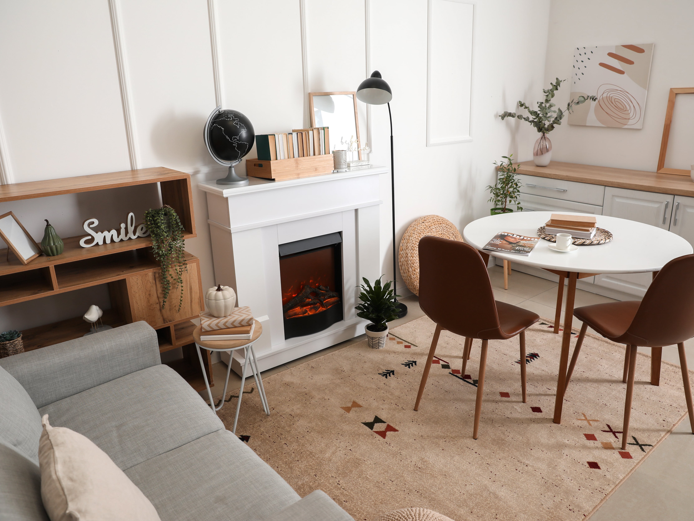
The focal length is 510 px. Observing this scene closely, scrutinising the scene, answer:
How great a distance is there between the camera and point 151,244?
7.78 feet

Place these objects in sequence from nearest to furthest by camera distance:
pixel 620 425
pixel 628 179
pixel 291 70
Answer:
1. pixel 620 425
2. pixel 291 70
3. pixel 628 179

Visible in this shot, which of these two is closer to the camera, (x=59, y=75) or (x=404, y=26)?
(x=59, y=75)

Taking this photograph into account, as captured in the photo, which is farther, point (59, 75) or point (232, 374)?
point (232, 374)

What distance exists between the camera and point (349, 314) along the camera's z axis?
3.27m

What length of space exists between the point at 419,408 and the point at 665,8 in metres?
3.45

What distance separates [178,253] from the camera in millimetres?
2398

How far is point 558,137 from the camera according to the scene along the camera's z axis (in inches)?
180

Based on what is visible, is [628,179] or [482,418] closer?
[482,418]

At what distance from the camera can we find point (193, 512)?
4.57ft

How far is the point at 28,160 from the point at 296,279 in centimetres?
146

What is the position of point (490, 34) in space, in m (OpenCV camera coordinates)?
(1.13, -1.77, 3.98)

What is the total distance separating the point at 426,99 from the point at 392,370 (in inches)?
77.7

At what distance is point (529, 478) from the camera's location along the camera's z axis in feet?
6.81

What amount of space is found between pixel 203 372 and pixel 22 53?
5.21 feet

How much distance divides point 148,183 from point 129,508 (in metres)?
1.68

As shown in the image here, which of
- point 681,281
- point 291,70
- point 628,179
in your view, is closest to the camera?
point 681,281

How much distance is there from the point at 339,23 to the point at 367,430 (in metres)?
2.35

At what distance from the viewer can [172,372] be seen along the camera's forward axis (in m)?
2.07

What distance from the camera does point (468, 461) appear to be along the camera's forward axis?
2175mm

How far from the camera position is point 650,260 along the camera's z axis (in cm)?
219

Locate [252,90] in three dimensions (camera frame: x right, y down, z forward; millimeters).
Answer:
(-524, -943, 2825)

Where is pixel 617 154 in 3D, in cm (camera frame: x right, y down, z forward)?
(225, -88, 419)
